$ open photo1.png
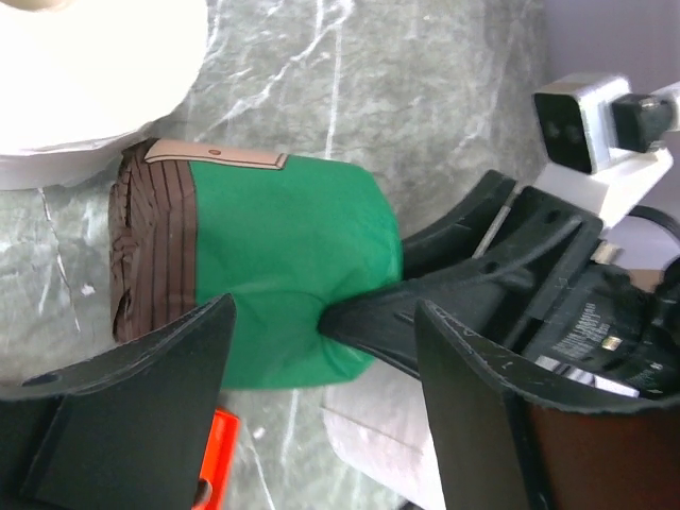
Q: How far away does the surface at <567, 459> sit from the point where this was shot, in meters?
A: 0.055 m.
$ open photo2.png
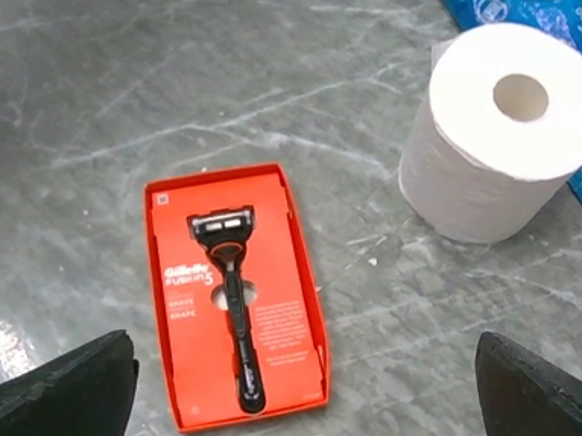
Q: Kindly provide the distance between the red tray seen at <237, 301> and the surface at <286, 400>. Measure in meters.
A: 0.072 m.
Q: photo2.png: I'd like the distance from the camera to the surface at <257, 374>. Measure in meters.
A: 0.376 m.
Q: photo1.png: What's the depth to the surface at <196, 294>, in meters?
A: 0.156 m.
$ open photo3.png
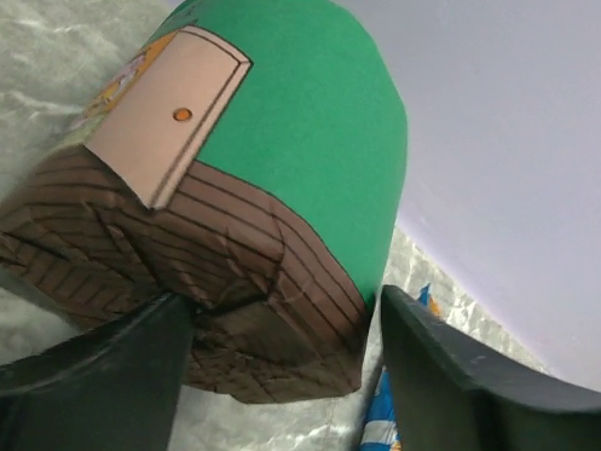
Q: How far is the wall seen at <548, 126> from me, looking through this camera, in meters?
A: 0.267 m.
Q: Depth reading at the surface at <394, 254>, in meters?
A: 0.351 m.
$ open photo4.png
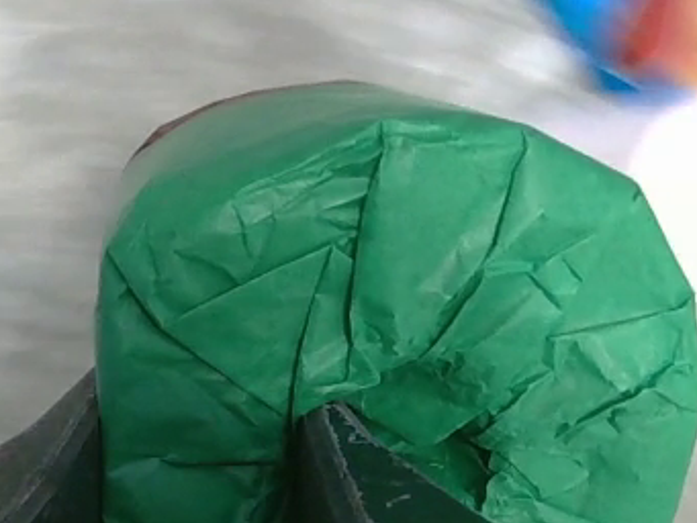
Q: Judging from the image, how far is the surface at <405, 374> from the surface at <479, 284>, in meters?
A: 0.018 m.
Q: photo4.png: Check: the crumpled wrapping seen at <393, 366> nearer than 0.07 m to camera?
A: Nope.
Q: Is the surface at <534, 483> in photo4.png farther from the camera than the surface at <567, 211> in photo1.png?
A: Nope.
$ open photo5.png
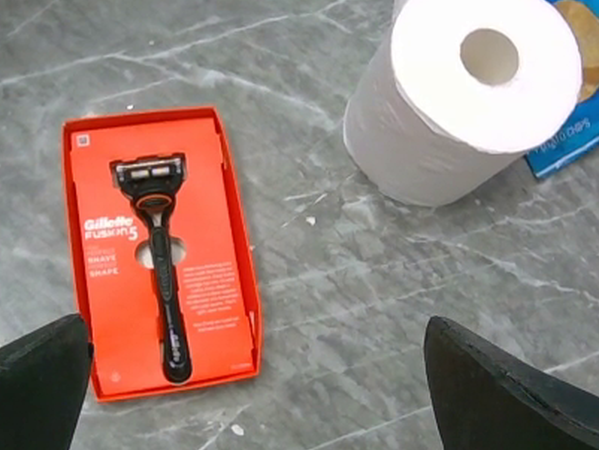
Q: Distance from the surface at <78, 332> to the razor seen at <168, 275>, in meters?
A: 0.212 m.
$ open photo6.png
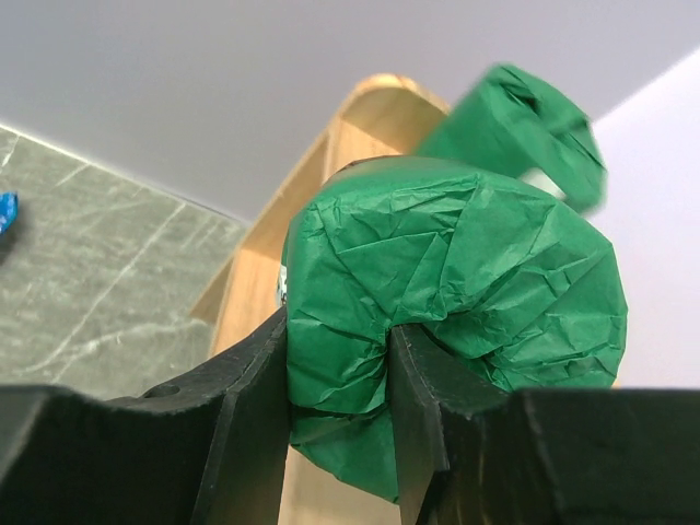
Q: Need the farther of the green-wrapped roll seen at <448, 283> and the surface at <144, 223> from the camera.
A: The surface at <144, 223>.
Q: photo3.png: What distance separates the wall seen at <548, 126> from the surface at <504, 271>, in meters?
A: 0.171 m.
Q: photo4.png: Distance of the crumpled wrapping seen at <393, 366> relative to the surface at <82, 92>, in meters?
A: 0.215 m.
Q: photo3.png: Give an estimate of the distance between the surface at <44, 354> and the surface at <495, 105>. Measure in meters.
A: 0.252 m.
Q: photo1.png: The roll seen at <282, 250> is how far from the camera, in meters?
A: 0.171 m.
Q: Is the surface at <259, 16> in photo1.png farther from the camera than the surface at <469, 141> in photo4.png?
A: Yep.
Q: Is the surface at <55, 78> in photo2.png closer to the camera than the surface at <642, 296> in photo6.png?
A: Nope.
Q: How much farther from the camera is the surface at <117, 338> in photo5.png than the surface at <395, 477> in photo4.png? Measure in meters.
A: 0.247 m.
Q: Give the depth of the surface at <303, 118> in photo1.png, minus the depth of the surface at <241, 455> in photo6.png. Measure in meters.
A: 0.234 m.
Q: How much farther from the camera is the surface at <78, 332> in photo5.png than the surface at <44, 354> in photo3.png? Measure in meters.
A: 0.051 m.
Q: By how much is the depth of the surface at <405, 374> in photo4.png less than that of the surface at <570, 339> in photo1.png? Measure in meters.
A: 0.073 m.
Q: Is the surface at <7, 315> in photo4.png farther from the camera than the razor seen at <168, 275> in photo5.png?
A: Nope.
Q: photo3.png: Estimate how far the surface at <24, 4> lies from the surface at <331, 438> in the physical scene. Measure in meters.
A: 0.253 m.
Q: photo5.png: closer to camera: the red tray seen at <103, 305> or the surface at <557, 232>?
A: The red tray seen at <103, 305>.
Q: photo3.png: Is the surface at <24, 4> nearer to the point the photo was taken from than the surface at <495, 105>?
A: Yep.
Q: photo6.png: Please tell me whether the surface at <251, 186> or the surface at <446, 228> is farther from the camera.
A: The surface at <251, 186>.
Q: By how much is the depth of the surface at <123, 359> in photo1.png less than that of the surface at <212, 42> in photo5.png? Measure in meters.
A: 0.327 m.
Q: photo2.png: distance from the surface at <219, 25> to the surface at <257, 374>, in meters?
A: 0.291 m.
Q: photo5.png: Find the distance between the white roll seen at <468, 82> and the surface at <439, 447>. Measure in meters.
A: 0.223 m.
